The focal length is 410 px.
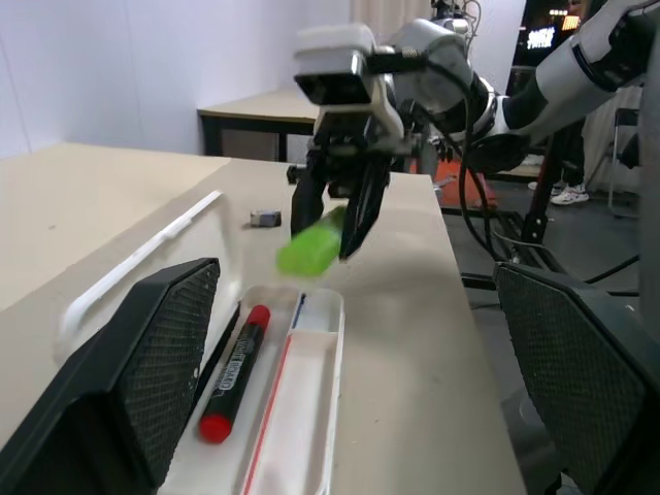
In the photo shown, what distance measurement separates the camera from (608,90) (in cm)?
36.6

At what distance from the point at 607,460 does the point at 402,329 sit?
0.285m

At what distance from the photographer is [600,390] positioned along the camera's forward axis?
65 mm

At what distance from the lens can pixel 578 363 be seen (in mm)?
70

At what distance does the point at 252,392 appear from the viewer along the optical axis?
0.260m

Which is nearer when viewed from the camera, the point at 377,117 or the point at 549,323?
the point at 549,323

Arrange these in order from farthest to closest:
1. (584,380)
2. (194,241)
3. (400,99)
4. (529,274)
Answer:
(400,99) → (194,241) → (529,274) → (584,380)

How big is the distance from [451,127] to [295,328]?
241 millimetres

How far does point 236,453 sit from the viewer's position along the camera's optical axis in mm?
219

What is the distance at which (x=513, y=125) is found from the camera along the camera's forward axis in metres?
0.416

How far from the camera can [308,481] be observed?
20.7 centimetres

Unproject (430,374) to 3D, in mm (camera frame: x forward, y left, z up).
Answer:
(298, -74, -93)

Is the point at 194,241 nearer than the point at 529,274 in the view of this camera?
No

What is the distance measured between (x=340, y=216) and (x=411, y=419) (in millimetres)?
143

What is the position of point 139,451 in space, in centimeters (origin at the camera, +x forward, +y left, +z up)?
(6.2, 2.9, -3.1)

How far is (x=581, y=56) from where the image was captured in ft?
1.187

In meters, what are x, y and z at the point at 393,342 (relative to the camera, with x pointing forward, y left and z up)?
(0.329, -0.051, -0.076)

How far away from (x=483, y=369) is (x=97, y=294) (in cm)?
26.4

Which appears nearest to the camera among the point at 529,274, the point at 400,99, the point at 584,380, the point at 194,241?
the point at 584,380

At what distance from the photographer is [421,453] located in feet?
0.771

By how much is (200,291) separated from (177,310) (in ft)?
0.044

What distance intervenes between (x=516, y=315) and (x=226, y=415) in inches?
7.41
